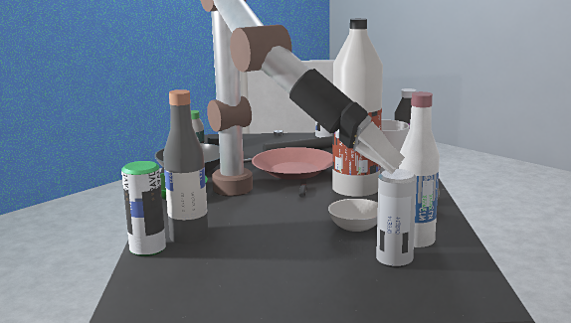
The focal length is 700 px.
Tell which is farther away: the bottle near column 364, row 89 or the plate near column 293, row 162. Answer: the plate
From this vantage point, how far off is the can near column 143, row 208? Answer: roughly 102.0 cm
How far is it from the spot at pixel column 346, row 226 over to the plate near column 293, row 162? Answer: roughly 37.3 cm
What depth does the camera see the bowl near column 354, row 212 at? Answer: roughly 116.2 cm
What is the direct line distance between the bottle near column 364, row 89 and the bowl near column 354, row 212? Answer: roughly 21.3 cm
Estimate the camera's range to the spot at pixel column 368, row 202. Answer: roughly 115.8 cm
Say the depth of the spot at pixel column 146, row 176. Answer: roughly 100.8 cm
